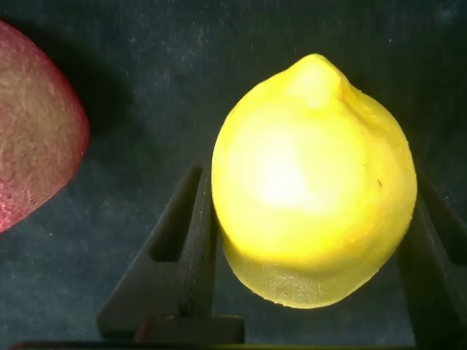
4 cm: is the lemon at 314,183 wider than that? Yep.
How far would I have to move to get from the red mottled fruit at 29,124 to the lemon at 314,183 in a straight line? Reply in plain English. 8.2 cm
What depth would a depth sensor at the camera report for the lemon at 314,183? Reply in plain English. 7.7 cm, roughly.
